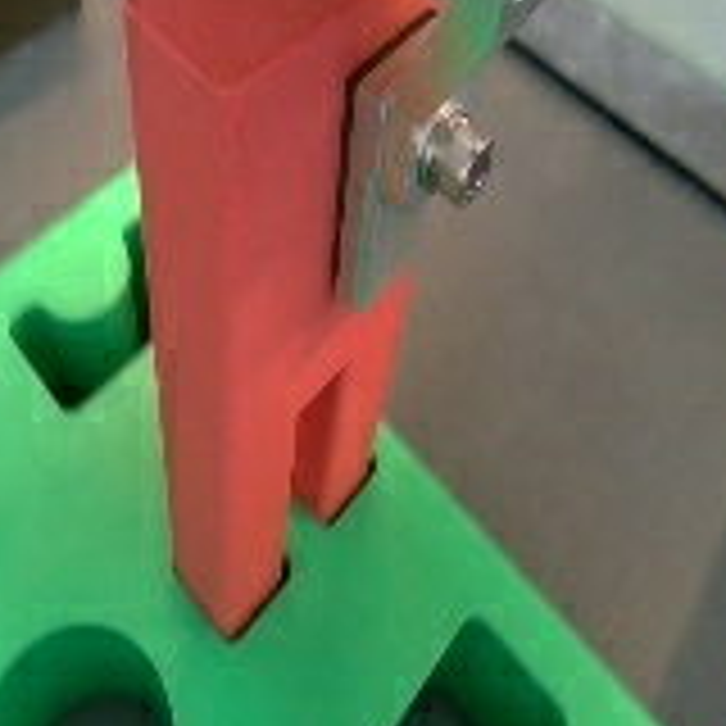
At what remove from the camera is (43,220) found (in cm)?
31.5

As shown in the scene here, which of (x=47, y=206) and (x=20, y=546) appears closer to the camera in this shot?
(x=20, y=546)

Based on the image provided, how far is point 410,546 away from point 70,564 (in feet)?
0.329

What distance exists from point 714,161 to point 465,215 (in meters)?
0.136

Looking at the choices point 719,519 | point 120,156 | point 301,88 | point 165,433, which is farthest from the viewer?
point 120,156

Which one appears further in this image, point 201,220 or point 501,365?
point 501,365

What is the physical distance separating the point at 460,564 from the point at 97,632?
10.7 cm

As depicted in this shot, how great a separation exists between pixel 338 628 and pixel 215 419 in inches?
3.17

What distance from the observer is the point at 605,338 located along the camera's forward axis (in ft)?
1.099

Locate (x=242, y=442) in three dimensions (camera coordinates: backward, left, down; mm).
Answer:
(-147, 25, 12)

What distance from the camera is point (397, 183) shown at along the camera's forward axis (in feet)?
0.402

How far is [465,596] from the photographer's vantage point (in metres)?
0.213

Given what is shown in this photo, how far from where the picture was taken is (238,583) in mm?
183

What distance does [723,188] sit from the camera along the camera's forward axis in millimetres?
384

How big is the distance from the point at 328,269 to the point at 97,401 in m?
0.115

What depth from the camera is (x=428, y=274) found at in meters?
0.337

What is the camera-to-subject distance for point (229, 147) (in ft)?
0.335

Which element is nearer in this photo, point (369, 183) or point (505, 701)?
point (369, 183)

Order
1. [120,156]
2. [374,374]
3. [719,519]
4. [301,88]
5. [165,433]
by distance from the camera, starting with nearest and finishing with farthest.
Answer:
[301,88], [165,433], [374,374], [719,519], [120,156]

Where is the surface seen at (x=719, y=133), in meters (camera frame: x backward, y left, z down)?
(-0.391, -0.183, -0.089)

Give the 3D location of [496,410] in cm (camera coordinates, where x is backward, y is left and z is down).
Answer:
(-30.8, -5.5, 1.5)

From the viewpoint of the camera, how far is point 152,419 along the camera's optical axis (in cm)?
22.2

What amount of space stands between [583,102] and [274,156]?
1.118 feet
